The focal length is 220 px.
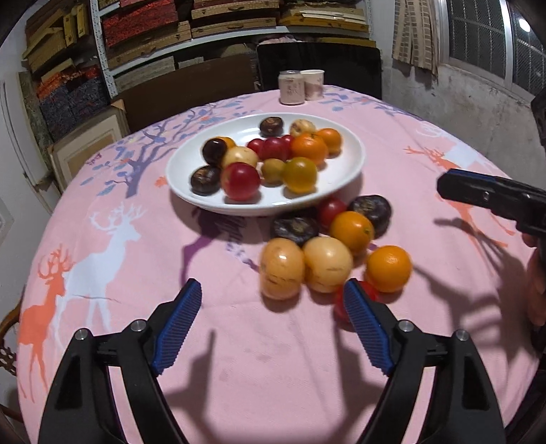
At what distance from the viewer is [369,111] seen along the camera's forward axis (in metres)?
0.428

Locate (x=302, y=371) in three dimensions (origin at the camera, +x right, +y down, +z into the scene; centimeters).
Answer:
(2.0, 9.7, 11.7)

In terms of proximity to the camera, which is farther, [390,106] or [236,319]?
[390,106]

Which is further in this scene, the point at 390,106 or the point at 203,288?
the point at 390,106

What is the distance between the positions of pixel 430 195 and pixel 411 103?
5.272ft

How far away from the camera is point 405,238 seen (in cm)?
18.3

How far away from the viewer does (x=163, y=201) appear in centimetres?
25.8

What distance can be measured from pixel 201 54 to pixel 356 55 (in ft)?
3.523

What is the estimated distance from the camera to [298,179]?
0.693 feet

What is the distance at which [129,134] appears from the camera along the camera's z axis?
102.4 cm

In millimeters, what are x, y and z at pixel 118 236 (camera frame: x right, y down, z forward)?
(-192, 17, 223)

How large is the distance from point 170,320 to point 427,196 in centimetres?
27.8

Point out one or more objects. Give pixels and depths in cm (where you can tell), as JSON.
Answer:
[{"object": "plate", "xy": [190, 190]}, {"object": "pink tabletop", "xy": [239, 347], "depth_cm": 13.4}, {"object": "red fruit", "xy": [370, 292]}, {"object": "orange", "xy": [388, 268], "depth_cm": 13.5}]

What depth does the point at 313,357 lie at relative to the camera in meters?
0.123

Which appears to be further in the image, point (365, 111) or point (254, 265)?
point (365, 111)

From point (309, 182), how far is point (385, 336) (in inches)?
6.62

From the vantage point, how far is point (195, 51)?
38.92 inches

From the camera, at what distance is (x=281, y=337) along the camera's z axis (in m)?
0.136
